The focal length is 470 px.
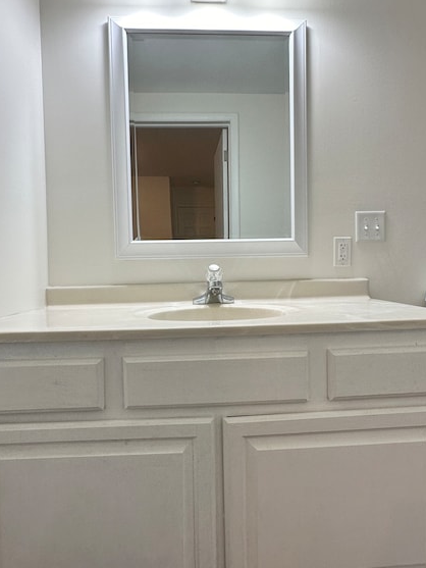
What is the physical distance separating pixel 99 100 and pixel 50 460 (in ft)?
3.73

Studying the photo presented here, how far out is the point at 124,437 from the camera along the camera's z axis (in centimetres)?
104

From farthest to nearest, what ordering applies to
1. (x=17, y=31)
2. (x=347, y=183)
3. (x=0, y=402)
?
1. (x=347, y=183)
2. (x=17, y=31)
3. (x=0, y=402)

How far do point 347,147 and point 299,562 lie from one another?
1283mm

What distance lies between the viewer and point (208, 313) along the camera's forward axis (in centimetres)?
146

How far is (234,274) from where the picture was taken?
163 cm

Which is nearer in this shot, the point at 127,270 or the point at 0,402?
the point at 0,402

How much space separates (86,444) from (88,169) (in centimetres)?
93

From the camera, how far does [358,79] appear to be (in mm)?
1642

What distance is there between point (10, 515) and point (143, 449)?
314 mm

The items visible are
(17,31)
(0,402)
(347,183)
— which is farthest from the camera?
(347,183)

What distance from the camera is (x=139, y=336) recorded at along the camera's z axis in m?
1.03

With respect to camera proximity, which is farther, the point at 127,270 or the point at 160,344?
the point at 127,270

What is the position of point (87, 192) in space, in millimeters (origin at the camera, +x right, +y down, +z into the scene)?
(-423, -308, 1594)

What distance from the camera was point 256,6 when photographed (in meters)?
1.60

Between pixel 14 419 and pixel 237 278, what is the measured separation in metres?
0.85

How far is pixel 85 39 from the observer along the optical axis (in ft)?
5.13

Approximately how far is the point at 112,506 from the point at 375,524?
1.97 feet

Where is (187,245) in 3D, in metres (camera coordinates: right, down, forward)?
(-0.09, -0.13, 1.62)

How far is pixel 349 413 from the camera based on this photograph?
1.08 metres

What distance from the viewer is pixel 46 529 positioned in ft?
3.37

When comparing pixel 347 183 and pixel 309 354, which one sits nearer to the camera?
pixel 309 354

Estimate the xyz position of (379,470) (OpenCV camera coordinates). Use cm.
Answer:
(38, 43, 109)
